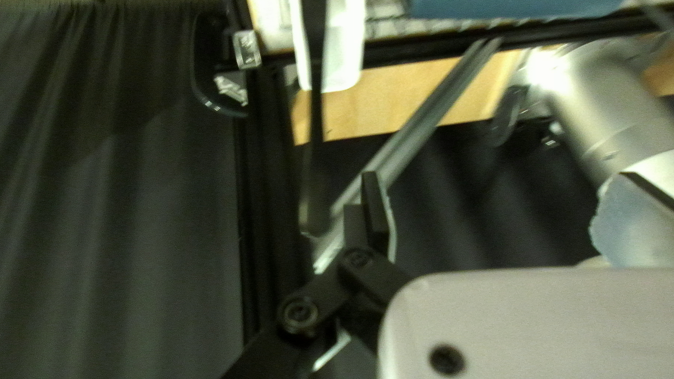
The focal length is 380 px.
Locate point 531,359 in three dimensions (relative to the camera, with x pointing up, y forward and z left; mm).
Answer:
(-30, 66, -34)

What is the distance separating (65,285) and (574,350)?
0.719 meters

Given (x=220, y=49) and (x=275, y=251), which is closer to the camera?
(x=275, y=251)

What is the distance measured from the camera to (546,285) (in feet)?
0.263

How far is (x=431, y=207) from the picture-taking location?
634 mm

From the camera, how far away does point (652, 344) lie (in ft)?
0.225

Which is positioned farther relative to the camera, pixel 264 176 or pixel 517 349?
pixel 264 176

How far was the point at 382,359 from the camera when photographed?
0.244ft

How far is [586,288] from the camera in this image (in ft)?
0.261

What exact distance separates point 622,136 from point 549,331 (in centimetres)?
41.4

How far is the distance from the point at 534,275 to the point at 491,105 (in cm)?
47.4

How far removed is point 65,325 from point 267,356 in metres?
0.638

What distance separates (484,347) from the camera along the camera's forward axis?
6.9 cm

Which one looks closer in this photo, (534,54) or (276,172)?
(276,172)

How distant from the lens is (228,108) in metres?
0.366

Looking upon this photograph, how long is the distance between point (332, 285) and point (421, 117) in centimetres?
26.7

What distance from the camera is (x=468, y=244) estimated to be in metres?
0.598

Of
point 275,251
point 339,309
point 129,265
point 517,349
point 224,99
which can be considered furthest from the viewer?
point 129,265

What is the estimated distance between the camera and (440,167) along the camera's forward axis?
0.645 metres

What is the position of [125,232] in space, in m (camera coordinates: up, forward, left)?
(-0.076, 0.640, 0.356)

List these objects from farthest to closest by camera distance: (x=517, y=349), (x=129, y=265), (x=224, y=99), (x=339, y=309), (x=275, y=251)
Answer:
(x=129, y=265) > (x=224, y=99) > (x=275, y=251) > (x=339, y=309) > (x=517, y=349)

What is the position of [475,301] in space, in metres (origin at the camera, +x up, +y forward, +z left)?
(-0.023, 0.077, -0.028)

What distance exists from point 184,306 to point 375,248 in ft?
1.792
